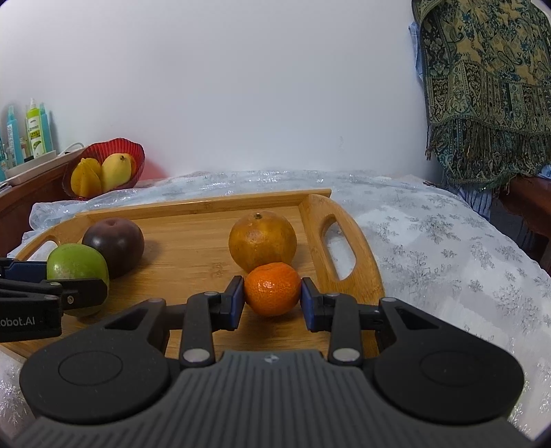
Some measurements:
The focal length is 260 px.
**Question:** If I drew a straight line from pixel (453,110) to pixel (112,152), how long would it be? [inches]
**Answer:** Close to 32.0 in.

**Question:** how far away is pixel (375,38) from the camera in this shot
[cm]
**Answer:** 46.4 cm or so.

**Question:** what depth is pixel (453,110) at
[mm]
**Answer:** The camera is 403 mm from pixel (453,110).

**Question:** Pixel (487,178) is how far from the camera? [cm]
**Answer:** Its depth is about 42.6 cm.

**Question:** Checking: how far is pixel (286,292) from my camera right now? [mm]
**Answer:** Roughly 125 mm.

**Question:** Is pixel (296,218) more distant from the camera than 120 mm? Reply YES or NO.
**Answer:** YES

